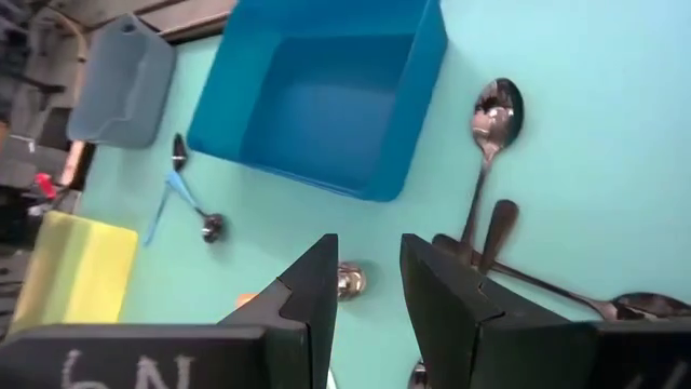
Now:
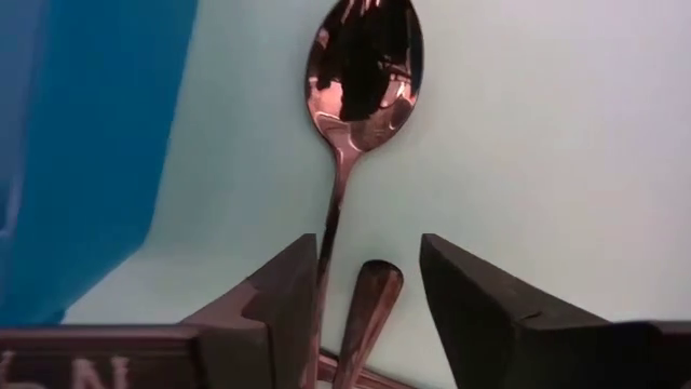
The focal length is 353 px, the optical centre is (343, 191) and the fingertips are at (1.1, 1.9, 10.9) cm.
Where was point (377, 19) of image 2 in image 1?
[495, 93]
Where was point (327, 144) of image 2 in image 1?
[478, 143]
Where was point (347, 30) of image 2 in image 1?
[485, 97]
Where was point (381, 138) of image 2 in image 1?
[506, 142]
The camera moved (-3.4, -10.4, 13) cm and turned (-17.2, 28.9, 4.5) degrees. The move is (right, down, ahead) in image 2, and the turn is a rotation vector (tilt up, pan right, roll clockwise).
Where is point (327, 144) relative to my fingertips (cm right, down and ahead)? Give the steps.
Match in image 1: (478, 143)
Lens distortion: small
With the camera's turn undone = (478, 143) rotated by (17.2, -28.9, -4.5) degrees = (287, 27)
Disparity in y = 27 - 144 = -117 px
Pixels from centre = 27 - 191 = -164 px
Depth = (focal length * move down - pixels from centre * move ahead) / disparity = (353 * (-10.4) - (-164) * 13) / (-117) = (-3671.2 - (-2132)) / (-117) = -1539.2 / (-117) = 13.2 cm
Right of the camera = (x - centre x) * depth / focal length = (327 - 343) * 13.2 / 353 = -0.6 cm
Down from the camera = (y - centre y) * depth / focal length = (144 - 191) * 13.2 / 353 = -1.8 cm
From the fingertips = (right, down, depth) - fingertips = (-0.6, -1.8, 13.2) - (1.1, 1.9, 10.9) = (-1.7, -3.7, 2.3) cm
Between the fingers? no
